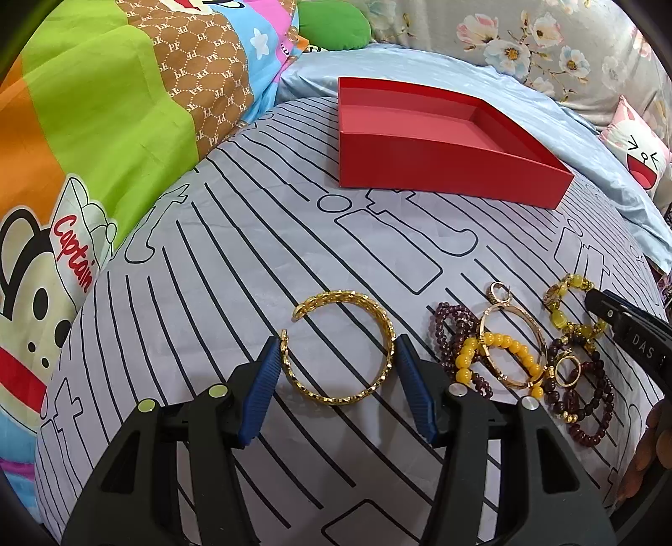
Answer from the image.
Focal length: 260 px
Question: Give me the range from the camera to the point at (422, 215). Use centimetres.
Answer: I'd say 18.3 centimetres.

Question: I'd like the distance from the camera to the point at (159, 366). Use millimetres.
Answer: About 112 millimetres from the camera.

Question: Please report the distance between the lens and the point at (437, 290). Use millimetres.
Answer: Depth: 145 millimetres.

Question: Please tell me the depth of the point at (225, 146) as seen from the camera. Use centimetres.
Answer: That's 25.1 centimetres.

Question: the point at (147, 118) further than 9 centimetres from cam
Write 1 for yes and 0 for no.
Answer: 1

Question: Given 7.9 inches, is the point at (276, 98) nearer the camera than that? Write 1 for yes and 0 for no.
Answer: 0

